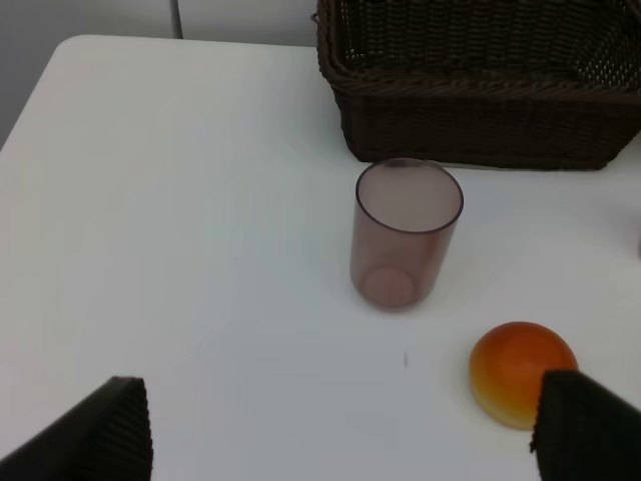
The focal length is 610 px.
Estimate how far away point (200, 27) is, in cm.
70.3
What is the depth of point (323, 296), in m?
0.465
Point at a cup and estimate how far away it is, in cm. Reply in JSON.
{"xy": [408, 209], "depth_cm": 44.0}
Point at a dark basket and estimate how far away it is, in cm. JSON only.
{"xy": [513, 84], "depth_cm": 47.0}
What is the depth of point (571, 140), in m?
0.520
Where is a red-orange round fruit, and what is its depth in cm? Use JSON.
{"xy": [511, 358], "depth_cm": 38.8}
